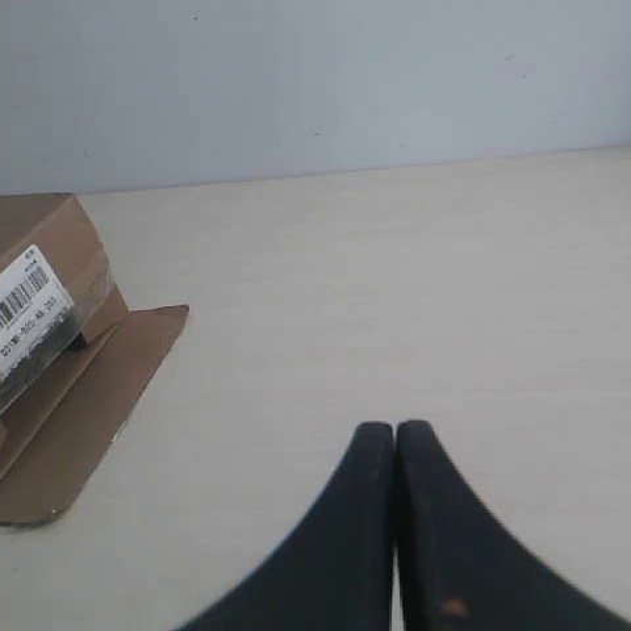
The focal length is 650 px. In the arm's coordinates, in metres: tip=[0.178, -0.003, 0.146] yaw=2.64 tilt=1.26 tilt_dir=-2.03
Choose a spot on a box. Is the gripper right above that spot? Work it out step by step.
Box: pixel (63, 362)
Spot straight below the gripper: below the picture
Gap right in the picture ≈ -0.245 m
Gap up in the picture ≈ 0.247 m
Picture right, in the arm's axes = (cos(yaw), sin(yaw)) = (cos(2.64), sin(2.64)) = (-0.877, 0.481)
Picture up, in the arm's axes = (-sin(yaw), cos(yaw)) = (-0.481, -0.877)
Move = gap right * picture right + gap up * picture up = -0.245 * (-0.877, 0.481) + 0.247 * (-0.481, -0.877) = (0.096, -0.334) m
Target = tip + move = (0.178, -0.003) + (0.096, -0.334) = (0.274, -0.337) m
Distance to move = sqrt(0.096^2 + (-0.334)^2) = 0.348 m
Lined up (within 0.02 m)? 0.348 >= 0.02, so no
